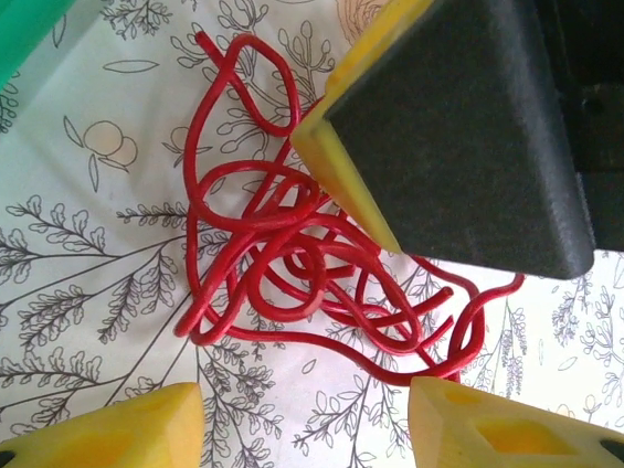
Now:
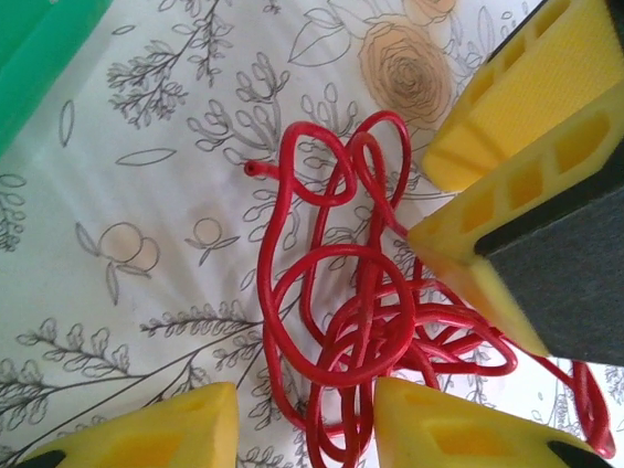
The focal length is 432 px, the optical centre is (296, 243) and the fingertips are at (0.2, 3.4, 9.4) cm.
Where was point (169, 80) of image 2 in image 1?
[155, 0]
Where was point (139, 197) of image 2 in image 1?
[122, 100]
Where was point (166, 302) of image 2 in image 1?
[141, 196]
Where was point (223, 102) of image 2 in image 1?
[205, 25]
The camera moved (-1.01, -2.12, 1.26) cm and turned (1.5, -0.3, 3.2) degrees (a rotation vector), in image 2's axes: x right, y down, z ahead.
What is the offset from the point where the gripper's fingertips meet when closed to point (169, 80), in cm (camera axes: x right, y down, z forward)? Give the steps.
Same point in image 1: (155, 0)
Lens distortion: small
Without the rotation = (155, 0) rotated by (-1.5, 0.3, -3.2) degrees = (147, 23)
Shift in y = 23 - 80 = -57 px
Pixels from centre = 23 - 243 = -220 px
Depth = (focal length × move down - pixels from centre × move ahead) / shift = (432 × (-2.12) - (-220) × 1.26) / (-57) = (-915.84 - (-277.2)) / (-57) = -638.64 / (-57) = 11.2 cm
Right of the camera = (x - centre x) × depth / focal length = (169 - 296) × 11.2 / 432 = -3.3 cm
Down from the camera = (y - centre y) × depth / focal length = (80 - 243) × 11.2 / 432 = -4.2 cm
From the fingertips = (right, down, depth) - fingertips = (-3.3, -4.2, 11.2) - (0.2, 3.4, 9.4) = (-3.5, -7.6, 1.8) cm
Would the fingertips close on that exact spot? no
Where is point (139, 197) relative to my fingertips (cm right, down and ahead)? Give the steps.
Same point in image 1: (122, 100)
Lens distortion: small
Without the rotation = (122, 100) rotated by (-1.5, 0.3, -3.2) degrees = (119, 122)
Shift in y = 122 - 197 = -75 px
Pixels from centre = 122 - 243 = -121 px
Depth = (focal length × move down - pixels from centre × move ahead) / shift = (432 × (-2.12) - (-121) × 1.26) / (-75) = (-915.84 - (-152.46)) / (-75) = -763.38 / (-75) = 10.2 cm
Right of the camera = (x - centre x) × depth / focal length = (139 - 296) × 10.2 / 432 = -3.7 cm
Down from the camera = (y - centre y) × depth / focal length = (197 - 243) × 10.2 / 432 = -1.1 cm
From the fingertips = (right, down, depth) - fingertips = (-3.7, -1.1, 10.2) - (0.2, 3.4, 9.4) = (-3.9, -4.5, 0.8) cm
Would the fingertips close on that exact spot? no
